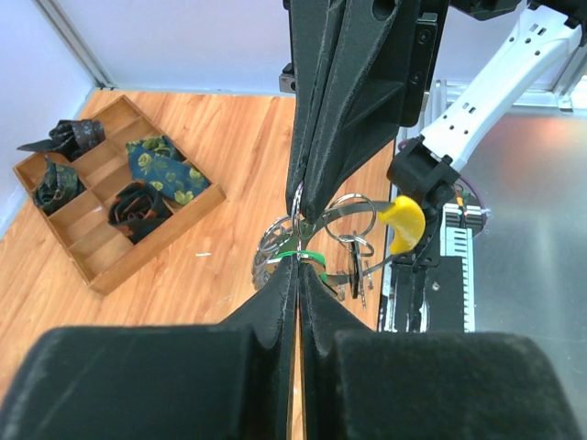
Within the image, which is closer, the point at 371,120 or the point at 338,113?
the point at 338,113

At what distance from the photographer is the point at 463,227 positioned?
57.1cm

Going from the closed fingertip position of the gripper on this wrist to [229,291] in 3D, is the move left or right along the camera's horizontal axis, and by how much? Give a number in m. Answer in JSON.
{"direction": "left", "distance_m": 0.109}

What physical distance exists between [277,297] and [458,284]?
1.626 ft

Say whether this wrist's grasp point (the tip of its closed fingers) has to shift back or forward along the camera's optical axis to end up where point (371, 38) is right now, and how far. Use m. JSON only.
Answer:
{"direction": "back", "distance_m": 0.021}

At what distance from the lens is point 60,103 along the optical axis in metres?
0.80

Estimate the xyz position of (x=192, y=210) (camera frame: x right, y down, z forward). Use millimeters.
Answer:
(-182, -22, 609)

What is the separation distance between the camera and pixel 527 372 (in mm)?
32

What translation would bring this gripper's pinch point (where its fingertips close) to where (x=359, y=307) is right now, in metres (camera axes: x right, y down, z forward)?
(0.091, 0.106, 0.382)

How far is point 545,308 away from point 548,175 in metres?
0.24

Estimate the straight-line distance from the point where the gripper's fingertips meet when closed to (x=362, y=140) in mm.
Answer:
68

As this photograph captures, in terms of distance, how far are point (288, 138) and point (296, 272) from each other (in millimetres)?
610

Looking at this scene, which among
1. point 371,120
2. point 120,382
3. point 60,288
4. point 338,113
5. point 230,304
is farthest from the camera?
point 60,288

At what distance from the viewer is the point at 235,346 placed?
0.04m

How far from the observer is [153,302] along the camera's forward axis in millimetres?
573

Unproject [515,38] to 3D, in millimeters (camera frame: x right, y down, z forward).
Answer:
(253, -215, 413)

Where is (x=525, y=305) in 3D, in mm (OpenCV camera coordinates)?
(320, 117, 502)

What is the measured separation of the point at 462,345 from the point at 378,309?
517 mm

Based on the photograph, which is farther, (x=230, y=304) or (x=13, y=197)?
(x=13, y=197)

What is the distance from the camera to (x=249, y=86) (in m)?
0.83

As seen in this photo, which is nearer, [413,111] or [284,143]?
[413,111]

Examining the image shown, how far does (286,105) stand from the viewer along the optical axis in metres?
0.75

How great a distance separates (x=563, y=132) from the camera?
2.089 feet

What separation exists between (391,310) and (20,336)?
59.0cm

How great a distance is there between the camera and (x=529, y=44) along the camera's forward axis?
0.40 meters

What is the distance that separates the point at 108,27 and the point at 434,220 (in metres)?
0.77

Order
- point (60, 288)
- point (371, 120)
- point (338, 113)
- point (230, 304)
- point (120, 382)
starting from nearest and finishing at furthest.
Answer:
1. point (120, 382)
2. point (338, 113)
3. point (371, 120)
4. point (230, 304)
5. point (60, 288)
